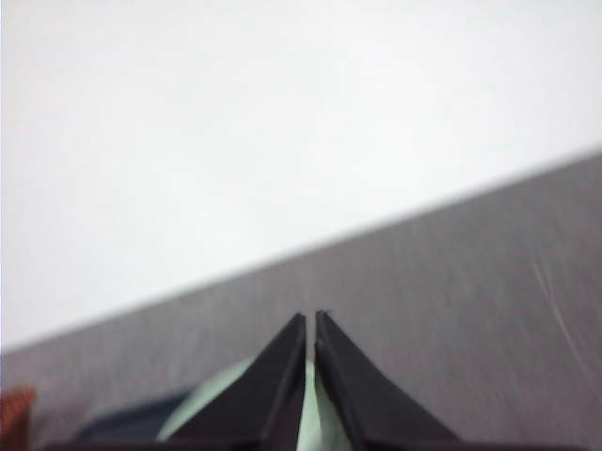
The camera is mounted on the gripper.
How far does the point at [558, 265] lie from the point of view of this shot, in millimeters? Tell me briefly.
=> About 445 mm from the camera.
What distance is the point at [535, 43] from the camera at, in millimeters? Tell me briefly.
=> Roughly 636 mm.
Distance of the point at [515, 16] from the lens, in millimeters? Tell me briefly.
=> The depth is 621 mm.
Which is closer to where the photo was taken from, the point at [395, 382] or the point at [115, 169]? Tell me briefly.
=> That's the point at [395, 382].
Calculate the distance from the point at [505, 328] to the point at [535, 43]. In millimeters, please. Tell me briefly.
=> Just about 470 mm.
Range to the point at [24, 163], in millimeters? Tell me briefly.
=> The point at [24, 163] sits about 709 mm away.
The point at [24, 163] and the point at [115, 169]: distance, in millimeters? Tell me briefly.
=> 148 mm or so.
